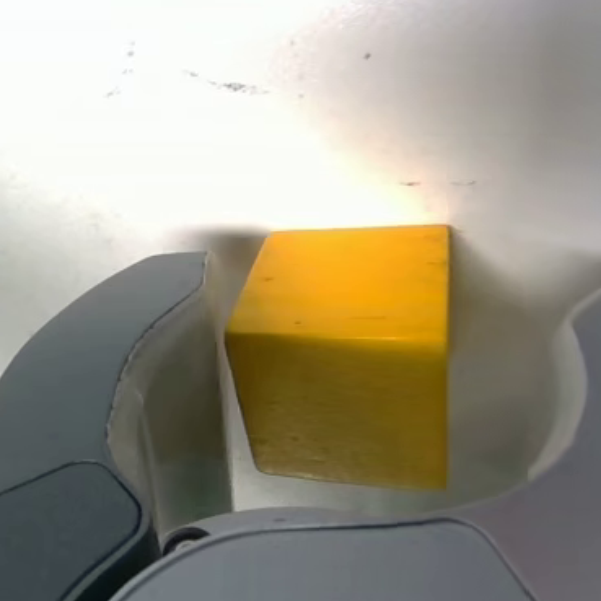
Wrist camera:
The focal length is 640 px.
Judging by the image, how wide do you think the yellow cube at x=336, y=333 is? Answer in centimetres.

~4 cm

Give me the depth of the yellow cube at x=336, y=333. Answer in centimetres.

~11 cm

